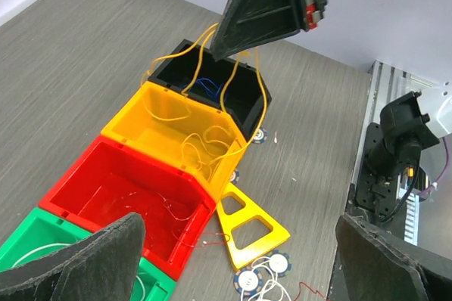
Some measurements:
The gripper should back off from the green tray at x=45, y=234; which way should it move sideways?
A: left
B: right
B
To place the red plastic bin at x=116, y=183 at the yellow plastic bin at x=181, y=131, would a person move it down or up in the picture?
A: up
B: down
A
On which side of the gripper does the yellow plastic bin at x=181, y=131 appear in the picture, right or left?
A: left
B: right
A
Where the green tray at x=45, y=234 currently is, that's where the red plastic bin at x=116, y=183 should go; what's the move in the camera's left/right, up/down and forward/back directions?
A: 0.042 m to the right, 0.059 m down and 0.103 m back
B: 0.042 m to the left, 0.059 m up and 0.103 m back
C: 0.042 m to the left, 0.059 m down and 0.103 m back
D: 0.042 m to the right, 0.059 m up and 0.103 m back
C
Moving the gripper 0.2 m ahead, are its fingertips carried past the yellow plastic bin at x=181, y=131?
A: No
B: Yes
A
